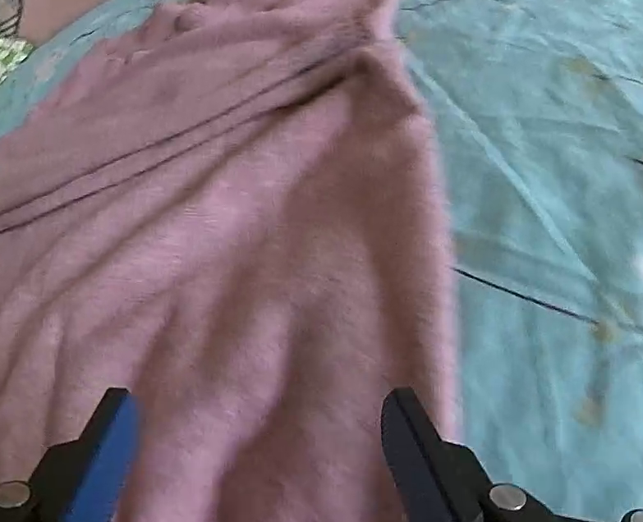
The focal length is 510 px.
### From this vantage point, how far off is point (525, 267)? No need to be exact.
0.18 m.

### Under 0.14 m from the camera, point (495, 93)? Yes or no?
No.

